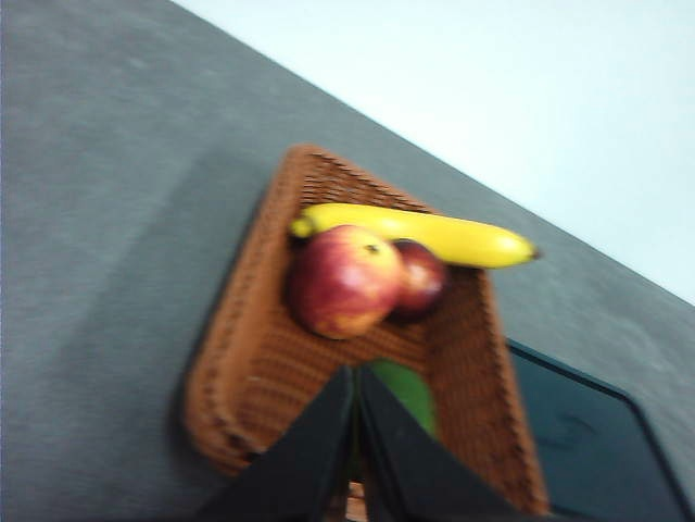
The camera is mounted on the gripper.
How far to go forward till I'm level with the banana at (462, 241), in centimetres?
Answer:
around 26.6 centimetres
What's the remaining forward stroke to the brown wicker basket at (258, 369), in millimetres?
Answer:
around 144 millimetres
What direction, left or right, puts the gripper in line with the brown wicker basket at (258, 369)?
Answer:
left
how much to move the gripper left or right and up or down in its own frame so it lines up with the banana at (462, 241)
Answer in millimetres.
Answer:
83 millimetres right and 51 millimetres down
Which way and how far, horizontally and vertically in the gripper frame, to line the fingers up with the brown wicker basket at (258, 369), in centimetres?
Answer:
5.8 centimetres left and 8.9 centimetres down
